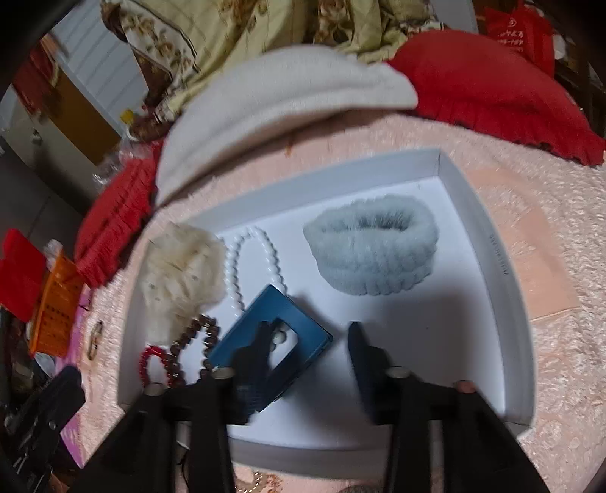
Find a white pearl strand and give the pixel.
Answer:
(231, 266)

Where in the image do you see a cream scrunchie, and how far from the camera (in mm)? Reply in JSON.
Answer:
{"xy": [178, 273], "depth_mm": 189}

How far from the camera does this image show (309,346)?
121mm

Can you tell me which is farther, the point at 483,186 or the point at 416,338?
the point at 483,186

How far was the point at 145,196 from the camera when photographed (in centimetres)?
29.0

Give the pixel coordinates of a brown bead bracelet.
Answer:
[189,338]

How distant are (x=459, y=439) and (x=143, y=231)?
41.7cm

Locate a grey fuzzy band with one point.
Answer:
[373, 248]

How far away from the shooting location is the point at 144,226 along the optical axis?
0.305m

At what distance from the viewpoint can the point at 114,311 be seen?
27.7 cm

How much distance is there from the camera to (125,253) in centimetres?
30.1

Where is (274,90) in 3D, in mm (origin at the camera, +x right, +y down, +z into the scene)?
(-36, -210, 214)

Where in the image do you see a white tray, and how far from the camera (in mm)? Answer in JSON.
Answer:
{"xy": [489, 243], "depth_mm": 115}

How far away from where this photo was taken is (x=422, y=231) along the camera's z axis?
10.9 cm

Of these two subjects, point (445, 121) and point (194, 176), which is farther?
point (194, 176)

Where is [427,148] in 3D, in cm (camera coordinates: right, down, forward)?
(9.9, -9.8, 15.2)

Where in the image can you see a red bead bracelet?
(150, 364)

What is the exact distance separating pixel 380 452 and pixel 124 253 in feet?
1.372

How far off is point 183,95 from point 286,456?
876mm

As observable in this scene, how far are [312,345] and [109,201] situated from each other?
44.2 cm

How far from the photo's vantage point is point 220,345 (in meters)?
0.129

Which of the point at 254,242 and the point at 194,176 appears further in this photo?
the point at 194,176

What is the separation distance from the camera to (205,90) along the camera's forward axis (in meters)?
0.281
